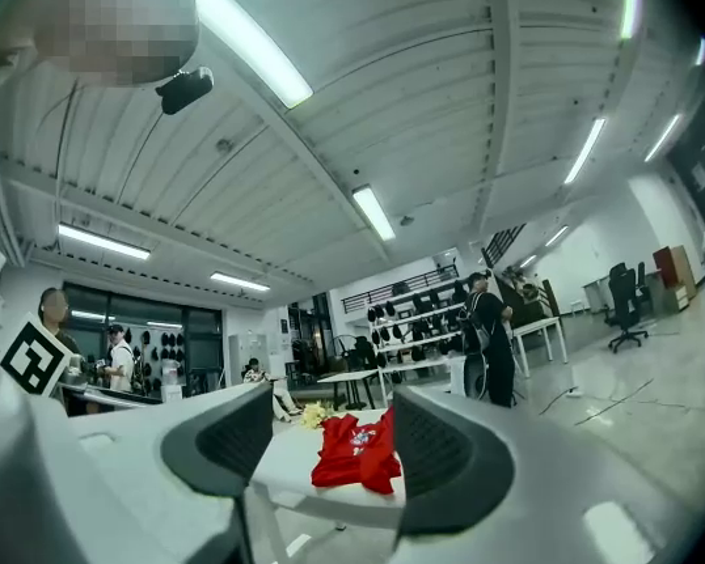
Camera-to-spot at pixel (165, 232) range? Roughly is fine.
Approx. 1.8 meters.

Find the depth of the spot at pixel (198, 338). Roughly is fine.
Approx. 3.6 meters.

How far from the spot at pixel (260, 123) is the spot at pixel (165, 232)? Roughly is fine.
Approx. 1.8 meters.

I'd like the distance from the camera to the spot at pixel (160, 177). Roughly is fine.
Approx. 1.3 meters.

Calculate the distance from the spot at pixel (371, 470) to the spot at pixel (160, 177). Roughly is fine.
Approx. 2.6 meters.

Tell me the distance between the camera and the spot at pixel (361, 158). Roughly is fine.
Approx. 1.9 meters.

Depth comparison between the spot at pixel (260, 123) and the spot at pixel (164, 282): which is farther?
The spot at pixel (164, 282).

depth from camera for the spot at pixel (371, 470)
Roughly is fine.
Approx. 0.4 meters.

